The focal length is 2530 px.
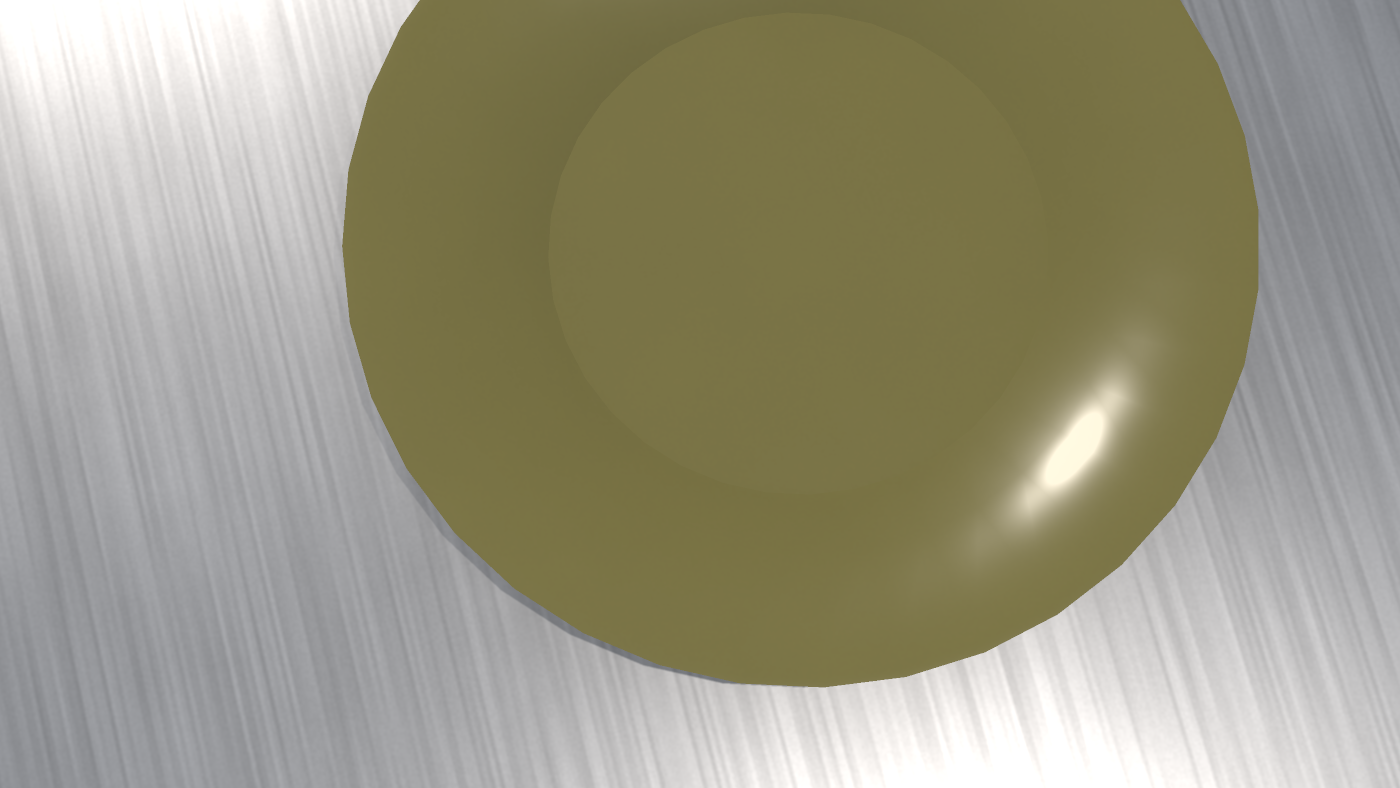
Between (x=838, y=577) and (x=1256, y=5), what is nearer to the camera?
(x=838, y=577)

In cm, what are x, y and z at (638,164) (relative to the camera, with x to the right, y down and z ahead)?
(-1.1, -3.9, 43.5)

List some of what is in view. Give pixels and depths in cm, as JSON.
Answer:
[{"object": "plate", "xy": [801, 309], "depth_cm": 42.9}]

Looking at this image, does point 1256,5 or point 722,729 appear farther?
point 1256,5

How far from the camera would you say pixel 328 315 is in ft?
1.420

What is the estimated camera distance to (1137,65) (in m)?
0.428

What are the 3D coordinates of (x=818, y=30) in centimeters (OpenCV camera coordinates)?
(2.1, -6.3, 44.0)

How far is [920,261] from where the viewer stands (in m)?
0.431

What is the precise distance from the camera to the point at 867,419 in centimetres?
42.5

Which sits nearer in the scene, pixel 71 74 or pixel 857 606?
pixel 857 606

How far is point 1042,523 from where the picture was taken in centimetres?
41.2

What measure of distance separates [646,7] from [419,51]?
0.040m

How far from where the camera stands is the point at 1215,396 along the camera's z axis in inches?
16.27

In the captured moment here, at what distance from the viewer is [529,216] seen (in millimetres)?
431

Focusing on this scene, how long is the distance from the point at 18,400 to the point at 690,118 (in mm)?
124

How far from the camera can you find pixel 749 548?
0.414m

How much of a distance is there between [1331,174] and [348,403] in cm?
17.4

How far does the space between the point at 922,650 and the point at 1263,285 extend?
90mm
